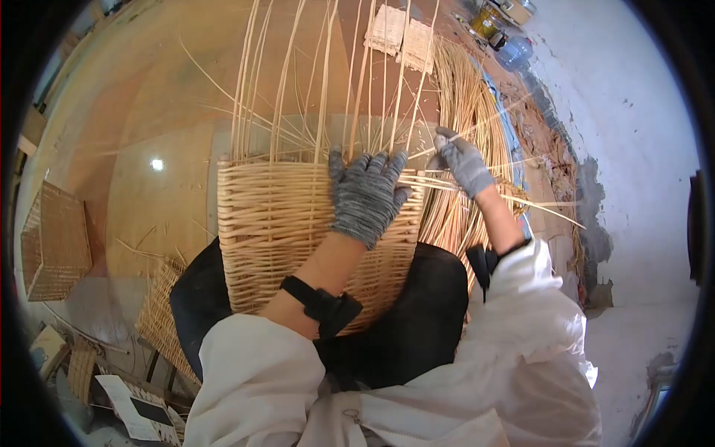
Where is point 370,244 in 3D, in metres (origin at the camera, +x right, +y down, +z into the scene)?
(0.019, 0.017, 0.285)

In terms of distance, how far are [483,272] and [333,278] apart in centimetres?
21.6

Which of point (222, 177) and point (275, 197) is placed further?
point (275, 197)

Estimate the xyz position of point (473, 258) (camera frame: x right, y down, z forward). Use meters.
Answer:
(0.174, 0.043, 0.305)

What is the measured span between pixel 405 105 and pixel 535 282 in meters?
0.935

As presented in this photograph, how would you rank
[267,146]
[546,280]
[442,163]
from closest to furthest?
[546,280] → [442,163] → [267,146]

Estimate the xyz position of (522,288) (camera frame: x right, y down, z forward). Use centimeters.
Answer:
(21.8, 7.6, 23.5)

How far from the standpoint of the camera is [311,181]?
0.304m

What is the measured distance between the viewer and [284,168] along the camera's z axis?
11.23 inches

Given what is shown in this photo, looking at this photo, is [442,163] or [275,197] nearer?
[275,197]

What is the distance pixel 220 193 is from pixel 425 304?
1.132 ft

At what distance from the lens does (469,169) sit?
29.2cm

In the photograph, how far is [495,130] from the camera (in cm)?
88.3

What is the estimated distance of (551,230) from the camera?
1.045m

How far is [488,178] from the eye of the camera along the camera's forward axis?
0.283 metres

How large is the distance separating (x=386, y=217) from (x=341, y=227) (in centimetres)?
6.0

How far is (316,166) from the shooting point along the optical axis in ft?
0.986

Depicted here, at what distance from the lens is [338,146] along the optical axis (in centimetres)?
29.8

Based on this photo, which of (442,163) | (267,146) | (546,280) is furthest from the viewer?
(267,146)

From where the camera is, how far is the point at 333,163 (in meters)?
0.294

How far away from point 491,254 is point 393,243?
16.2 cm

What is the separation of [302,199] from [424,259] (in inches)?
8.74

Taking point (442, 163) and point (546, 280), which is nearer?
point (546, 280)
